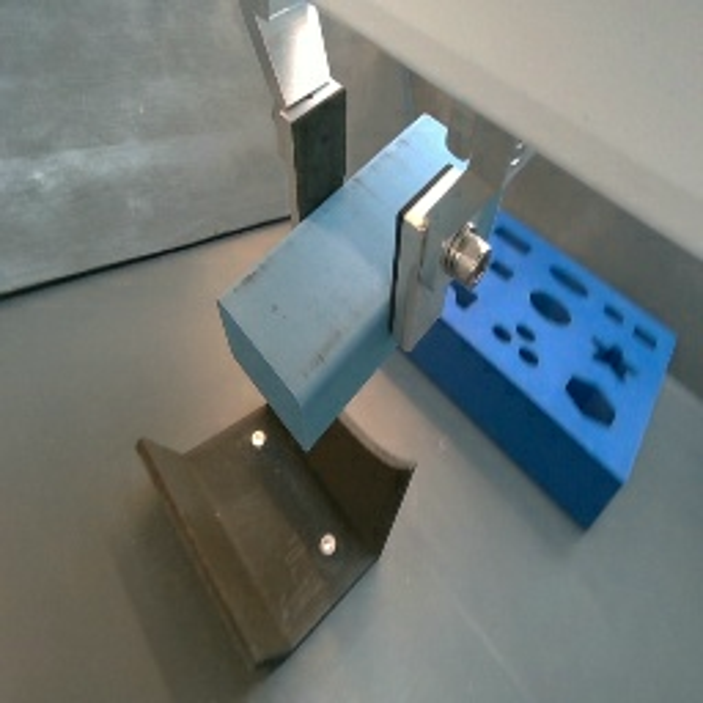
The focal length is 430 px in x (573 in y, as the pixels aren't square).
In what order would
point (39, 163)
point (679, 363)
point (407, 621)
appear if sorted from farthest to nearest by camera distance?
point (679, 363)
point (39, 163)
point (407, 621)

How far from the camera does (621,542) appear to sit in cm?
33.8

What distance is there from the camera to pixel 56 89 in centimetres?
36.6

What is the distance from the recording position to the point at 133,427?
299 mm

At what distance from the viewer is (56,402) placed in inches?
11.68

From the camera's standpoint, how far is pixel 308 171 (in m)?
0.145

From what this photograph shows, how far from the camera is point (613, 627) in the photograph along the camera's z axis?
292 millimetres

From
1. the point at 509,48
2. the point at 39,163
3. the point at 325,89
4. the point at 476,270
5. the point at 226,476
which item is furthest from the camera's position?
the point at 39,163

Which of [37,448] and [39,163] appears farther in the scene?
[39,163]

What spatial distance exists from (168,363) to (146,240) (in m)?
0.118

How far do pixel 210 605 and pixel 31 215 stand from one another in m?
0.285

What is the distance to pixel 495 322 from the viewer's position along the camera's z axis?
1.268ft

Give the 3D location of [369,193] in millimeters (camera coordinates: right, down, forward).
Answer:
(9, -42, 153)

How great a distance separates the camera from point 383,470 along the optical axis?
0.249 m

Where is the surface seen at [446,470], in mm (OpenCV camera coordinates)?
(82, 72, 341)

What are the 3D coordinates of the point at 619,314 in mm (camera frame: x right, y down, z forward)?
(295, -30, 454)

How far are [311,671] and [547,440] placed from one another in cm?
22.0

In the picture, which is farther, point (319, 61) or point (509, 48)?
point (319, 61)

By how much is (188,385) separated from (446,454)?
210 millimetres

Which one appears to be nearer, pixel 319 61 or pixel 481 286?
pixel 319 61

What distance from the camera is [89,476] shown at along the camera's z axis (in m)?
0.271

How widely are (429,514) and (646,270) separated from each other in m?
0.385

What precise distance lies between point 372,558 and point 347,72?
1.636ft
